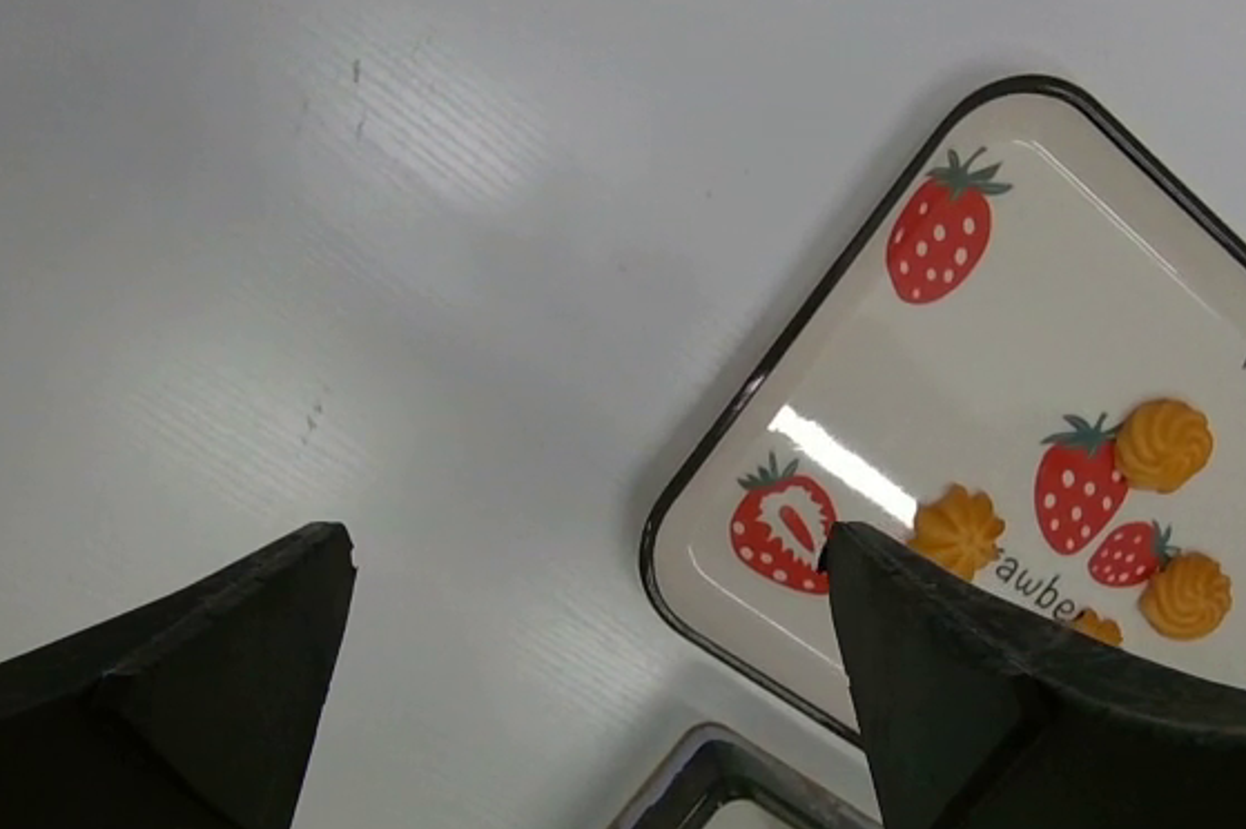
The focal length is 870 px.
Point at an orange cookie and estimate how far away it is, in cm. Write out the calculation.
Pixel: (1162, 442)
Edge pixels: (1115, 445), (1213, 445)
Span in the image = 1213 - 1115 = 98 px
Actual span ≈ 4.3 cm
Depth = focal length · actual span / span in the image = 870 · 4.3 / 98 = 38.2 cm
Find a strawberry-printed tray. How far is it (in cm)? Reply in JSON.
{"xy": [1048, 377], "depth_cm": 37.0}
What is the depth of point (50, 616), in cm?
35.0
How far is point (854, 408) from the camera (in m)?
0.365
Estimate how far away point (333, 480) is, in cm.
34.9
